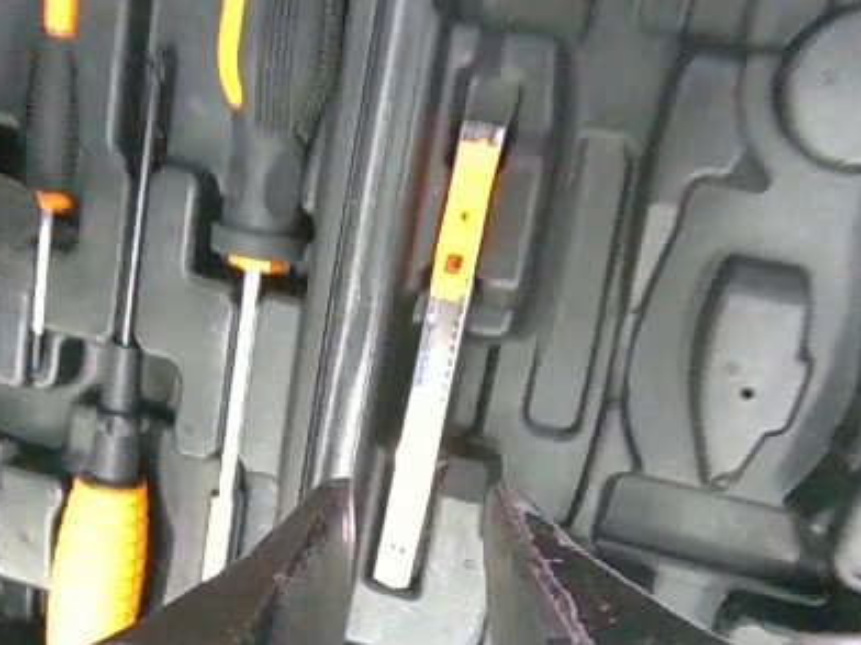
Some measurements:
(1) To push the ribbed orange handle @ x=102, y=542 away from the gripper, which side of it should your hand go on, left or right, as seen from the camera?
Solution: right
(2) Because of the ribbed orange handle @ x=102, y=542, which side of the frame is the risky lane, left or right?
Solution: left
